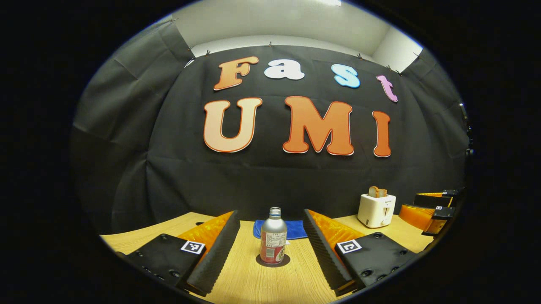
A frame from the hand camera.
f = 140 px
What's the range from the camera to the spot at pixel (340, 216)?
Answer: 562 millimetres
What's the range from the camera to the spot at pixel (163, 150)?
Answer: 609 millimetres
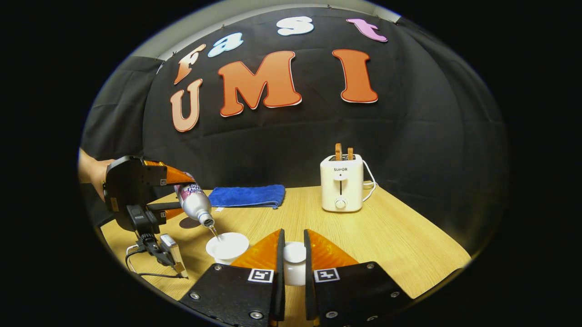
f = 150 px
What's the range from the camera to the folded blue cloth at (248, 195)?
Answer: 563 millimetres
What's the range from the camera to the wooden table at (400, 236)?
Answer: 218 millimetres
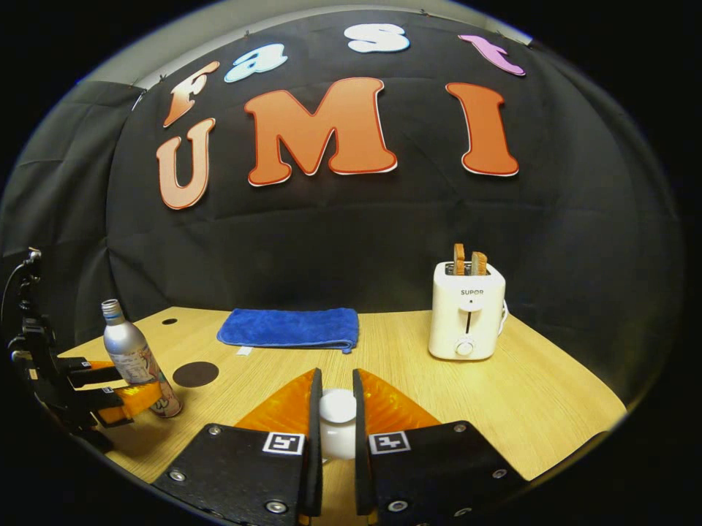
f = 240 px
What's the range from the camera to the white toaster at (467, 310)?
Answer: 325 millimetres
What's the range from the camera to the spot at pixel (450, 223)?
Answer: 517 millimetres
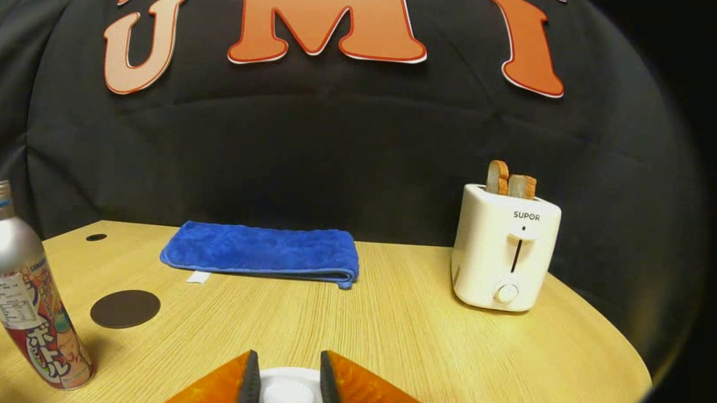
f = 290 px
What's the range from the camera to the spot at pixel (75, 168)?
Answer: 503 millimetres
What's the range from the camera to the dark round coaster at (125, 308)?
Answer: 227 millimetres
